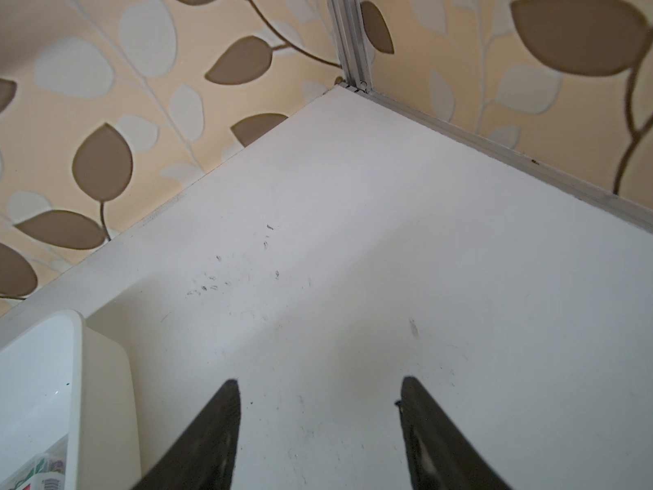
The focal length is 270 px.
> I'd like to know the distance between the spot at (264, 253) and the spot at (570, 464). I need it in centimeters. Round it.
Approximately 28 cm.
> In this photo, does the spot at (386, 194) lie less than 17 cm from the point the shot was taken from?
no
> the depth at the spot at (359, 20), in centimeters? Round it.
About 44 cm from the camera.
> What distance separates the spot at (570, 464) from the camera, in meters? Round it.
Estimated at 0.15 m.
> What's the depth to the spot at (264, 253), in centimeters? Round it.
Around 31 cm.
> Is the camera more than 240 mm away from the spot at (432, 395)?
no
